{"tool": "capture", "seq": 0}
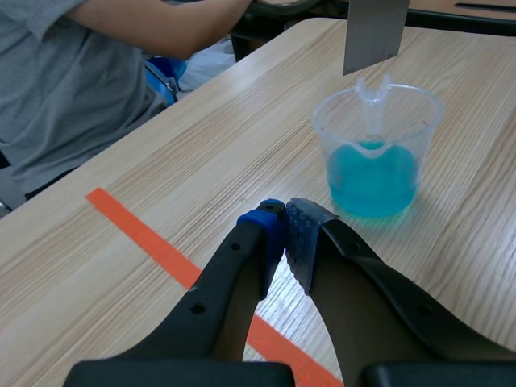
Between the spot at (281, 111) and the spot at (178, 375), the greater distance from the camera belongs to the spot at (281, 111).
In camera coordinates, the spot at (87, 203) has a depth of 35.8 cm.
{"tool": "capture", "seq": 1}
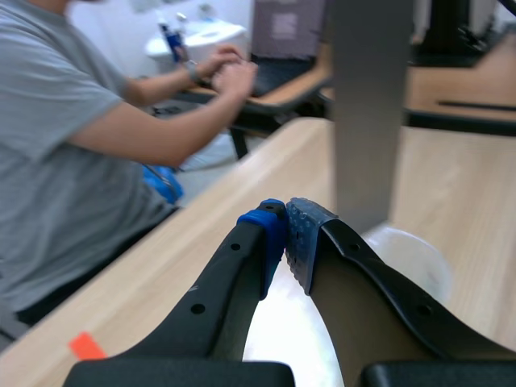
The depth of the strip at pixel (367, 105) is 13.4 cm.
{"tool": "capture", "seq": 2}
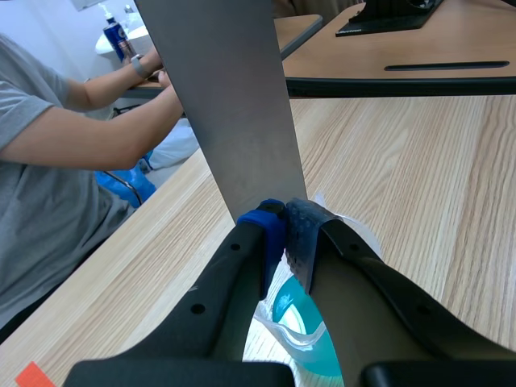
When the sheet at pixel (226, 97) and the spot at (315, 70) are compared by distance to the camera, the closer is the sheet at pixel (226, 97).
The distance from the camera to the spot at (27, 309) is 56.6 cm.
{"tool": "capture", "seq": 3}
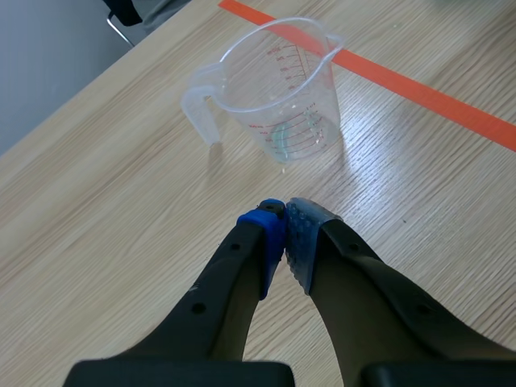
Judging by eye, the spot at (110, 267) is 30.0 cm from the camera.
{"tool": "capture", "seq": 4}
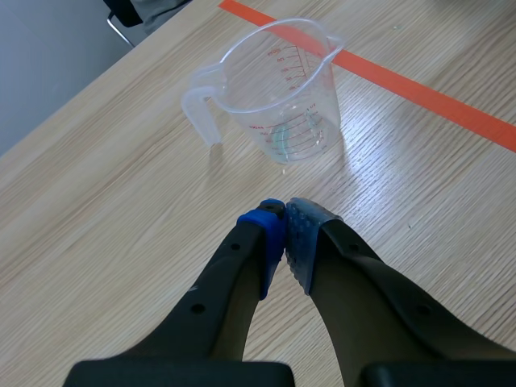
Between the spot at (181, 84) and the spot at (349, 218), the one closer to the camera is the spot at (349, 218).
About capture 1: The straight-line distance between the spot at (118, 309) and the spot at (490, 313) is 36.9 cm.
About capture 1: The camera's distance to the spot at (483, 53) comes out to 70.1 cm.
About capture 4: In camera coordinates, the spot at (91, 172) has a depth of 37.7 cm.
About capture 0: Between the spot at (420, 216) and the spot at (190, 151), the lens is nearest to the spot at (420, 216).
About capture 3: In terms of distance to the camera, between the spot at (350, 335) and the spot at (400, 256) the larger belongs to the spot at (400, 256).
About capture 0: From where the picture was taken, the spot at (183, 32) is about 57.9 cm away.
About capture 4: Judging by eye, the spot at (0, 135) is 62.2 cm from the camera.
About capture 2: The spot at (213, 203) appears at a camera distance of 42.3 cm.
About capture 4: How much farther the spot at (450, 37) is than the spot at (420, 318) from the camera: 23.1 cm.
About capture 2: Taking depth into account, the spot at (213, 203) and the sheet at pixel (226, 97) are 31.3 cm apart.
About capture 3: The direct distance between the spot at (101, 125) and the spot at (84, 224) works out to 14.7 cm.
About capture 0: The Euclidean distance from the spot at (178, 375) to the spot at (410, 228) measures 26.1 cm.
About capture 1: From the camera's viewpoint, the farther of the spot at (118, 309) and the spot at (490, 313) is the spot at (118, 309).
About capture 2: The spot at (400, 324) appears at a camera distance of 6.4 cm.
